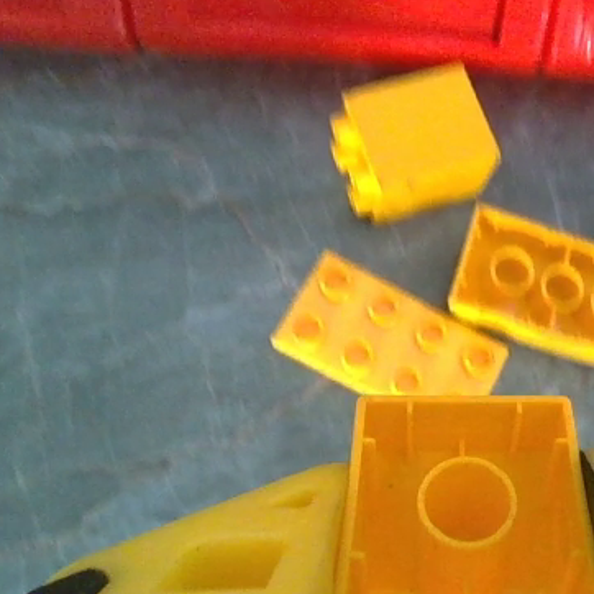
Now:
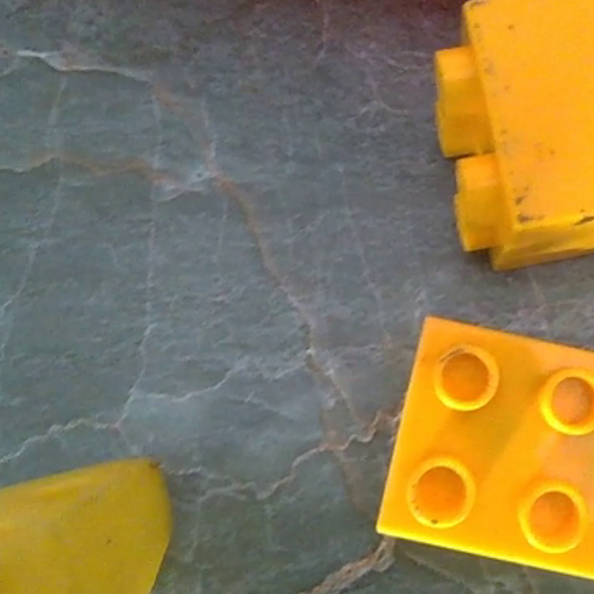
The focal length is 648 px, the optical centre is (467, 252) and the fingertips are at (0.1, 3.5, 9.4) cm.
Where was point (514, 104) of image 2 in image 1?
[371, 140]
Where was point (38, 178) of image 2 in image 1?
[113, 207]
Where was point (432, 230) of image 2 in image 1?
[338, 209]
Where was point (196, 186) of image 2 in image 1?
[205, 201]
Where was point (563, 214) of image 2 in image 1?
[399, 186]
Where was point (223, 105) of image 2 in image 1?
[214, 158]
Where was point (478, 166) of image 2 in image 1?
[358, 170]
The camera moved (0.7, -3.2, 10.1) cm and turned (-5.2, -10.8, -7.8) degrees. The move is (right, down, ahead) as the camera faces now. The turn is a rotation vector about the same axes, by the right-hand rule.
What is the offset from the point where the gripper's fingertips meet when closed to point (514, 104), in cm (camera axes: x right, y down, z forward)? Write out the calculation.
In image 1: (371, 140)
Lens distortion: small, but the shift is too small to rely on once the turn is undone
Depth ~ 8.2 cm
Right of the camera = (x - centre x) * depth / focal length = (514 - 467) * 8.2 / 648 = 0.6 cm
Down from the camera = (y - centre y) * depth / focal length = (104 - 252) * 8.2 / 648 = -1.9 cm
From the fingertips = (right, down, depth) - fingertips = (0.6, -1.9, 8.2) - (0.1, 3.5, 9.4) = (0.5, -5.4, -1.2) cm
Between the fingers? no
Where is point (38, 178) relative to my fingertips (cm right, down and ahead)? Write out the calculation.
In image 1: (113, 207)
Lens distortion: small
With the camera's turn undone = (113, 207) rotated by (5.2, 10.8, 7.8) degrees = (267, 116)
Shift in x = 267 - 38 = 229 px
Pixels from centre = 267 - 467 = -200 px
Depth = (focal length * move right - pixels from centre * move ahead) / shift = (648 * 0.7 - (-200) * 10.1) / 229 = (453.6 - (-2020)) / 229 = 2473.6 / 229 = 10.8 cm
Right of the camera = (x - centre x) * depth / focal length = (38 - 467) * 10.8 / 648 = -7.2 cm
Down from the camera = (y - centre y) * depth / focal length = (178 - 252) * 10.8 / 648 = -1.2 cm
From the fingertips = (right, down, depth) - fingertips = (-7.2, -1.2, 10.8) - (0.1, 3.5, 9.4) = (-7.3, -4.7, 1.4) cm
Between the fingers? no
